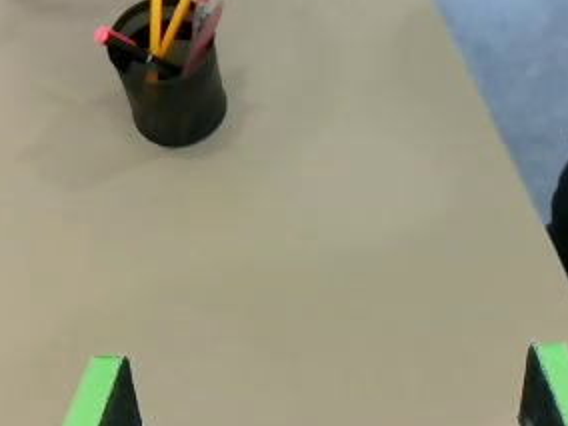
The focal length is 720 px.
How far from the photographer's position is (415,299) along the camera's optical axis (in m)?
0.542

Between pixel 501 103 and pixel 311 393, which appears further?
pixel 501 103

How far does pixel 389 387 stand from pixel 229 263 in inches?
6.04

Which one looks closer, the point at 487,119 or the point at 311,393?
the point at 311,393

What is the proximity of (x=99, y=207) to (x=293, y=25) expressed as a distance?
24.0cm

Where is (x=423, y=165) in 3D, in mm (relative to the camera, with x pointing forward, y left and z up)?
(587, -114, 39)

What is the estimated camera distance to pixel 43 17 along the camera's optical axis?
2.175 ft

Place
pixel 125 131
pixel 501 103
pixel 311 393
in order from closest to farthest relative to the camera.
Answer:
pixel 311 393
pixel 125 131
pixel 501 103

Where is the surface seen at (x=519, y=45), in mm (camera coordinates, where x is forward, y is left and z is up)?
(1789, -611, 433)

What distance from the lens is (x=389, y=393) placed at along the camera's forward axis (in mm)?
513

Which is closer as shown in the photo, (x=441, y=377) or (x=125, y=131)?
(x=441, y=377)

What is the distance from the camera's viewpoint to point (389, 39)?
63.9cm

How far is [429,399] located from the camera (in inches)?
20.11

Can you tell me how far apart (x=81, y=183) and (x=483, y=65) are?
139.8 centimetres

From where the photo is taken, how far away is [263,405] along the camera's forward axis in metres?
0.514

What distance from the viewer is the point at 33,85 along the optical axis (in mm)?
632

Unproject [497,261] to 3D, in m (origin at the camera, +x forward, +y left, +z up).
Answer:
(0.551, -0.166, -0.039)

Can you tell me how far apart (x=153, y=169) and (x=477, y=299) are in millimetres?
280

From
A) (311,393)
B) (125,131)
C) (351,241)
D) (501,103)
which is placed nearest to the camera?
(311,393)

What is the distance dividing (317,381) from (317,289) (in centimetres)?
7.1

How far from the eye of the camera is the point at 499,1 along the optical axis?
1.853 meters

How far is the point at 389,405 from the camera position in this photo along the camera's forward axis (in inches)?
20.09

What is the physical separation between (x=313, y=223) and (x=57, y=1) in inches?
13.49
